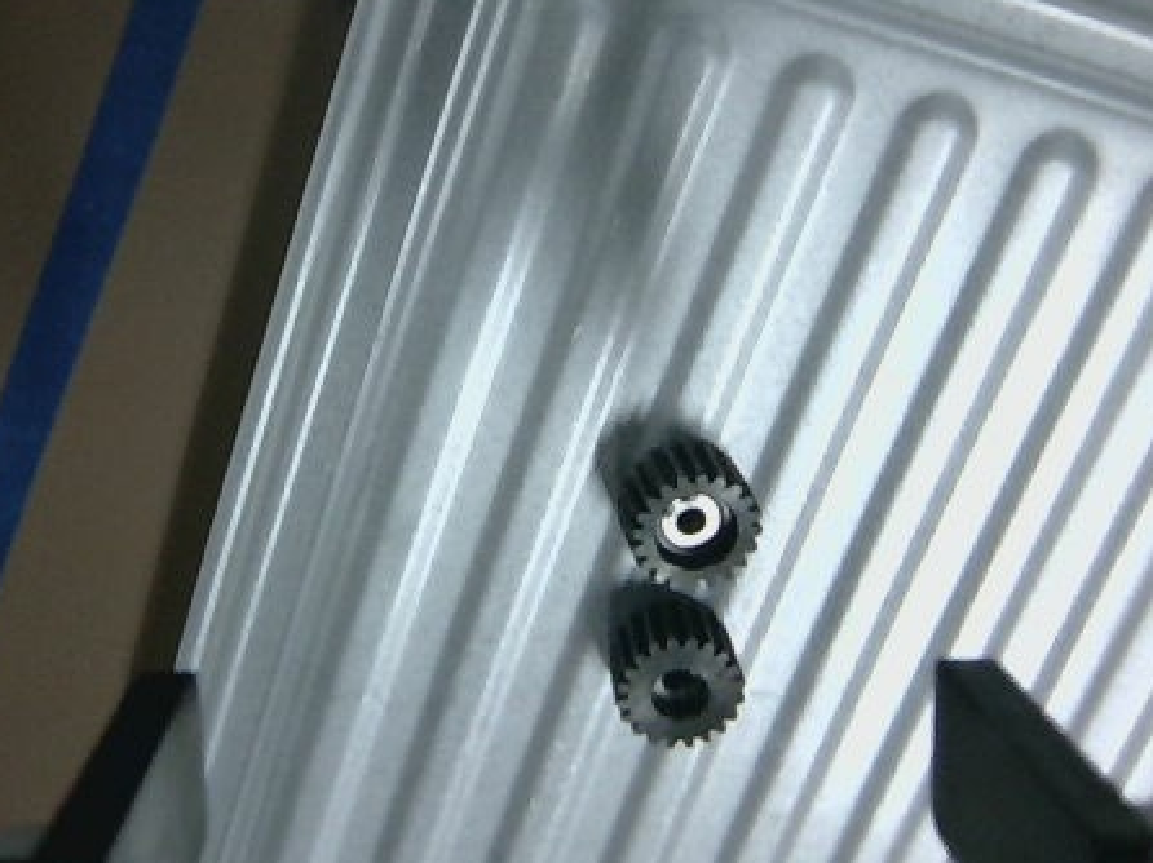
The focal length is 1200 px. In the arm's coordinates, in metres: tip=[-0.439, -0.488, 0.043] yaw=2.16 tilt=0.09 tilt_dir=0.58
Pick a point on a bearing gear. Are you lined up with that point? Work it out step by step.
Bearing gear: at (676, 667)
Where the gripper would land: (540, 545)
Offset right in the picture ≈ 0.022 m
Offset up in the picture ≈ -0.017 m
Picture right, in the arm's axes = (cos(yaw), sin(yaw)) = (cos(2.16), sin(2.16)) = (-0.556, 0.831)
Picture up, in the arm's axes = (-sin(yaw), cos(yaw)) = (-0.831, -0.556)
Move = offset right × picture right + offset up × picture up = 0.022 × (-0.556, 0.831) + (-0.017) × (-0.831, -0.556) = (0.002, 0.028) m
New position = tip + move = (-0.439, -0.488) + (0.002, 0.028) = (-0.437, -0.460) m
Distance to move = √(0.002² + 0.028²) = 0.028 m
Lined up (within 0.02 m)? 0.028 ≥ 0.02, so no
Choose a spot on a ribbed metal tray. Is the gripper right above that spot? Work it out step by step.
Ribbed metal tray: at (802, 156)
Where the gripper would land: (540, 545)
Offset right in the picture ≈ 0.042 m
Offset up in the picture ≈ 0.066 m
Picture right, in the arm's axes = (cos(yaw), sin(yaw)) = (cos(2.16), sin(2.16)) = (-0.556, 0.831)
Picture up, in the arm's axes = (-sin(yaw), cos(yaw)) = (-0.831, -0.556)
Move = offset right × picture right + offset up × picture up = 0.042 × (-0.556, 0.831) + 0.066 × (-0.831, -0.556) = (-0.078, -0.002) m
New position = tip + move = (-0.439, -0.488) + (-0.078, -0.002) = (-0.517, -0.490) m
Distance to move = √((-0.078)² + (-0.002)²) = 0.078 m
Lined up (within 0.02 m)? 0.078 ≥ 0.02, so no
